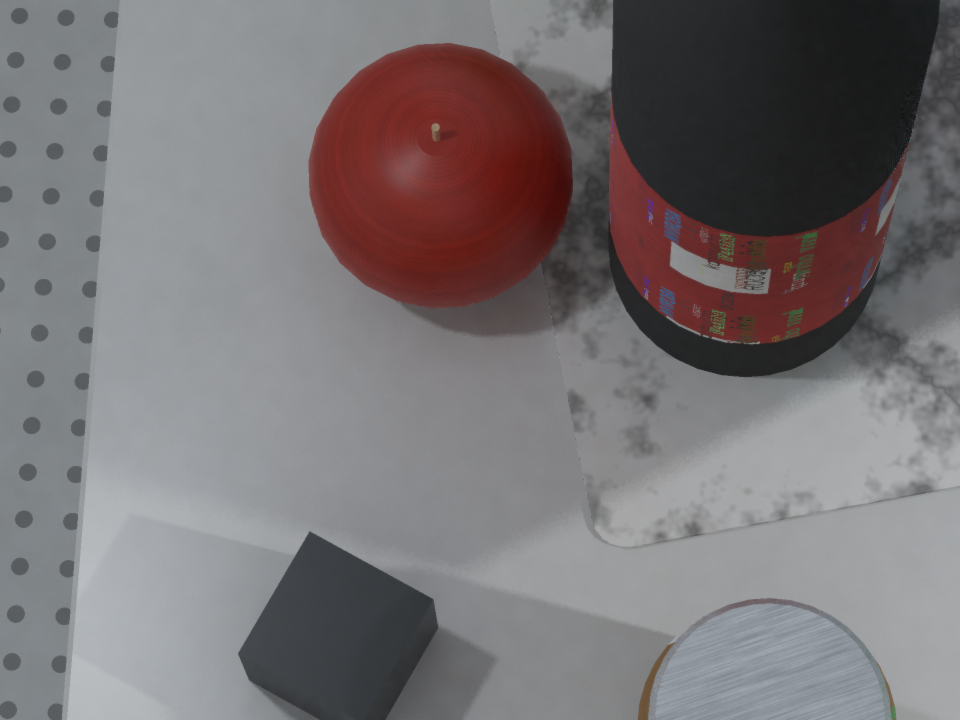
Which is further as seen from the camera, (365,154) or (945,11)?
(945,11)

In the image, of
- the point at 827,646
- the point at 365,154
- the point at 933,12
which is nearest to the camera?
the point at 933,12

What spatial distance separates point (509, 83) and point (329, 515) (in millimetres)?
151

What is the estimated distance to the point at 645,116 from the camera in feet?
3.704

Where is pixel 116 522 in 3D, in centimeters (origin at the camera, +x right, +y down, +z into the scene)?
(-11.6, 5.2, 132.1)

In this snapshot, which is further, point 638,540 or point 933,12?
point 638,540

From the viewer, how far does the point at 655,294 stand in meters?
1.276

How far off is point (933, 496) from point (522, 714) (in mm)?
149

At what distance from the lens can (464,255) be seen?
4.180ft

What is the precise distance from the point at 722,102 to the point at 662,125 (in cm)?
3.1

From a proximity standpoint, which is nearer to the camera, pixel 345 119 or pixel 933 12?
pixel 933 12

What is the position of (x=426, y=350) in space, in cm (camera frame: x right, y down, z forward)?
(-1.7, -0.3, 133.3)

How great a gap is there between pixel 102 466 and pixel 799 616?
0.835 ft

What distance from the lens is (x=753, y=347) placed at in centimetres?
129.2

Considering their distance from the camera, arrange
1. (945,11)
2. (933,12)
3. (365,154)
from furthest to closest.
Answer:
1. (945,11)
2. (365,154)
3. (933,12)

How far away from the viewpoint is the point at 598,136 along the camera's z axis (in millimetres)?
1349

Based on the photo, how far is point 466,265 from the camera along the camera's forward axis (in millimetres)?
1277

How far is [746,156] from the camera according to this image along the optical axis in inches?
43.63

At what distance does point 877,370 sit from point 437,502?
147 millimetres

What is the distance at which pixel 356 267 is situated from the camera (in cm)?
129.2

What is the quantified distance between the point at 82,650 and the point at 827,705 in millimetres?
258

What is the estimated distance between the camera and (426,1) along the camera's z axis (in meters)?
1.365

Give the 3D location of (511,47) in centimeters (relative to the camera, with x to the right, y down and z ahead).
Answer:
(1.0, -10.3, 135.7)
